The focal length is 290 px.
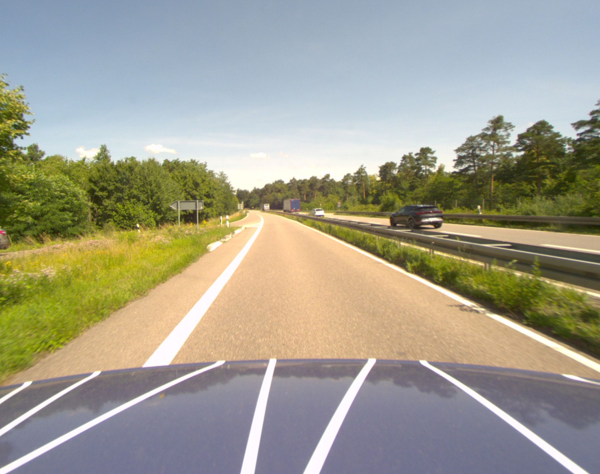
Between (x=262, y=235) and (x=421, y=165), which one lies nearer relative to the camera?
(x=262, y=235)

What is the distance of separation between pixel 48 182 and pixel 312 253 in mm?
23500

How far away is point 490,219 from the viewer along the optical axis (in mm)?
19088

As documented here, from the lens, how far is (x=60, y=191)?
2244 cm

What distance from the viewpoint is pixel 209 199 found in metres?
43.9

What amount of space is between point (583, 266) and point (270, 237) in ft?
42.0

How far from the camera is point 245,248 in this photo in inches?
510

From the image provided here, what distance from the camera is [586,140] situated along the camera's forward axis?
165ft

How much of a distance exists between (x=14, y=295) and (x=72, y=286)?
6.18ft

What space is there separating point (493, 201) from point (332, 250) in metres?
67.4

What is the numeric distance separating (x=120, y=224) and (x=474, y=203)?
6660cm

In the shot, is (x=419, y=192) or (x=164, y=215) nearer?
(x=164, y=215)

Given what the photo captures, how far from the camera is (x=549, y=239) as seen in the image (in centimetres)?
1280

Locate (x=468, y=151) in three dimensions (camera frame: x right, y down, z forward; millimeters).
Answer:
(36697, -19157, 67165)

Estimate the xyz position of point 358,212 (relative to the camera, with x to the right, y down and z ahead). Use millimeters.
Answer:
(8614, -3846, 45989)

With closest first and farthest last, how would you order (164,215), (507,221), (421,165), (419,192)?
(507,221), (164,215), (419,192), (421,165)

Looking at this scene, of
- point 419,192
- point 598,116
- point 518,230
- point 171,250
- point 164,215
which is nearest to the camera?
point 171,250

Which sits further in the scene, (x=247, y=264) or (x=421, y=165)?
(x=421, y=165)

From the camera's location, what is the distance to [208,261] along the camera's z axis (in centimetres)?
986

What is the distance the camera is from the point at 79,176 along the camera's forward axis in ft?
106

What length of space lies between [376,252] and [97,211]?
32.2 m

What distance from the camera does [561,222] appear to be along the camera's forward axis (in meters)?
14.8

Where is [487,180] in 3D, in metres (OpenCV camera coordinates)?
(37.73, -11.69, 63.06)
